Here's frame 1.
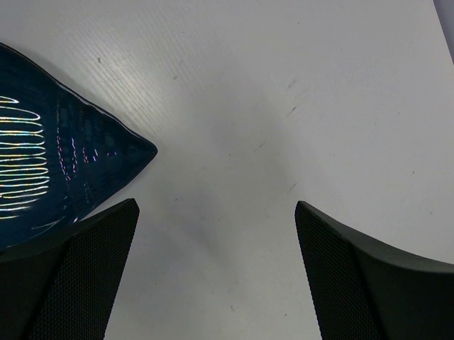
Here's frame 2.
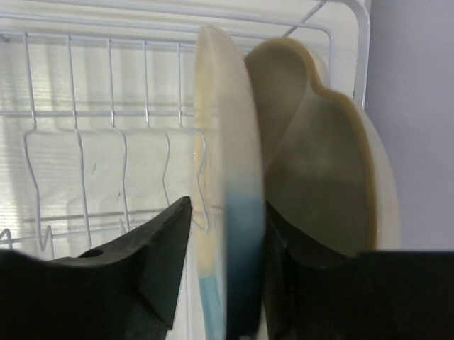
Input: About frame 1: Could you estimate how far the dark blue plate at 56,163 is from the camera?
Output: That's 215 millimetres.
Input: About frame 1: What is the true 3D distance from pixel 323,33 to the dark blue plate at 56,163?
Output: About 299 millimetres apart.
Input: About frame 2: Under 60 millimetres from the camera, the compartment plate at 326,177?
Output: No.
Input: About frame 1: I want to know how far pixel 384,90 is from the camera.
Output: 351 millimetres, roughly.
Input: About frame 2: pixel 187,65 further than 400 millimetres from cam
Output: No.
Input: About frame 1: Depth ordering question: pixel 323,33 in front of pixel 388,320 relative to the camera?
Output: No.
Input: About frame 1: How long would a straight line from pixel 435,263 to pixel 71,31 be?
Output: Just about 273 millimetres.
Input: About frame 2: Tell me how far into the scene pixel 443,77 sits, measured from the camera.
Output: 275 millimetres or so.
